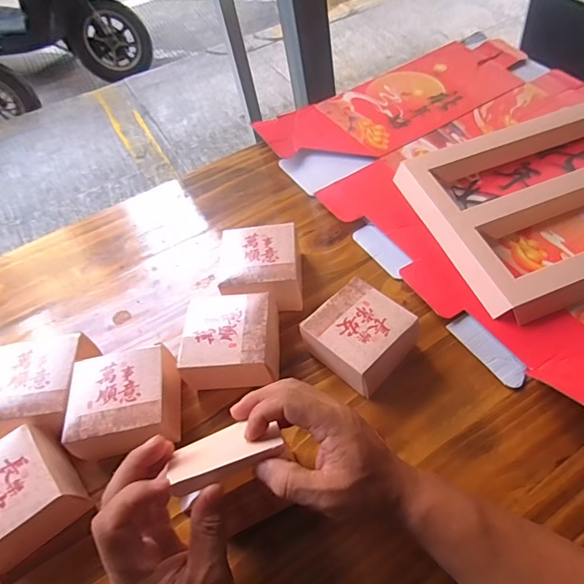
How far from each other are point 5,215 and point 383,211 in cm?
202.2

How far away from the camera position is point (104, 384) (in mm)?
442

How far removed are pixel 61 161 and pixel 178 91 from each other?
2.363 ft

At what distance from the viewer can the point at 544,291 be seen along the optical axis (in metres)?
0.453

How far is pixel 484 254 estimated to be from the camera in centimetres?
48.6

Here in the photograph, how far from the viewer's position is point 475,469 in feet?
1.222

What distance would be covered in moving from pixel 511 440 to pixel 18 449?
44.7 centimetres

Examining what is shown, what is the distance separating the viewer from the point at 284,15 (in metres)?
1.039

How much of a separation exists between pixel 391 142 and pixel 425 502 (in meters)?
0.537

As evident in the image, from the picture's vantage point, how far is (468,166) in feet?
2.014

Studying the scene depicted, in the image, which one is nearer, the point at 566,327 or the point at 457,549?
the point at 457,549

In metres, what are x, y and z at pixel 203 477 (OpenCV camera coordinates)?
(-0.059, 0.130, 0.308)

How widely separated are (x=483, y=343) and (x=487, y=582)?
0.242 metres

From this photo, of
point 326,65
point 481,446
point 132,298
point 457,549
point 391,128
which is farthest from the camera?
point 326,65

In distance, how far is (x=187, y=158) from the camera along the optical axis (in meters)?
2.168

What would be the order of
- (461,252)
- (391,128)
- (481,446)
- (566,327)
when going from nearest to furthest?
(481,446), (566,327), (461,252), (391,128)

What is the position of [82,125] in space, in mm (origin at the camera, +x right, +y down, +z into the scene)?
(-1007, -808, 2473)

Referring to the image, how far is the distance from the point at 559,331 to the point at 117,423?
0.449 meters

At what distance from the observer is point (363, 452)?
298 mm

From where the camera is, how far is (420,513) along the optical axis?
290mm

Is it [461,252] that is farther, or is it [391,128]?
[391,128]

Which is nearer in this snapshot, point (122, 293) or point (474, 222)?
point (474, 222)

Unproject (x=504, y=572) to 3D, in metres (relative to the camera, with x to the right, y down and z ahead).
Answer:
(0.146, 0.194, 0.267)
